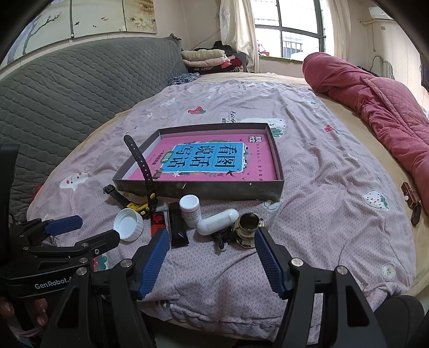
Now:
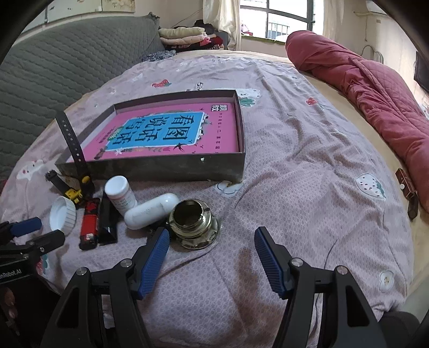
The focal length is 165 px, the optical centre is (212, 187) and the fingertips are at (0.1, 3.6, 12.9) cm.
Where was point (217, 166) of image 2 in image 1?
[264, 190]
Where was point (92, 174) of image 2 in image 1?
[156, 192]
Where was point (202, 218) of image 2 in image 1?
[259, 225]
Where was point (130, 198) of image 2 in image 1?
[199, 212]
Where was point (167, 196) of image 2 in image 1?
[230, 210]
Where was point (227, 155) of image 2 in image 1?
[270, 182]
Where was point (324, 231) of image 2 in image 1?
[338, 234]
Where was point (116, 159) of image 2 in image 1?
[178, 181]
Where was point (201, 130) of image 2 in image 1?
[244, 159]
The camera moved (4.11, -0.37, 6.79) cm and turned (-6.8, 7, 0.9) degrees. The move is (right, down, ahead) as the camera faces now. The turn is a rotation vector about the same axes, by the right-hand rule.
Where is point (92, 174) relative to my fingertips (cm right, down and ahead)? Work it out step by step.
In image 1: (156, 192)
Lens distortion: too large to triangulate
Estimated depth ≈ 18.9 cm
Right of the camera ≈ -17.2 cm
Down from the camera ≈ -1.8 cm
Offset = (right, down, depth) - fingertips = (-17.2, -1.8, 18.9) - (0.1, 3.6, 12.9) = (-17.3, -5.4, 6.0) cm
If I closed now, would that point be between the fingertips? no
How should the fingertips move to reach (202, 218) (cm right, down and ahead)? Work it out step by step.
In image 1: (259, 225)
Lens distortion: too large to triangulate
Estimated depth ≈ 12.8 cm
Right of the camera = (x - centre x) × depth / focal length = (202 - 212) × 12.8 / 165 = -0.8 cm
Down from the camera = (y - centre y) × depth / focal length = (218 - 187) × 12.8 / 165 = 2.4 cm
Offset = (right, down, depth) - fingertips = (-0.8, 2.4, 12.8) - (0.1, 3.6, 12.9) = (-0.9, -1.2, -0.1) cm
If I closed now, would that point be between the fingertips? maybe
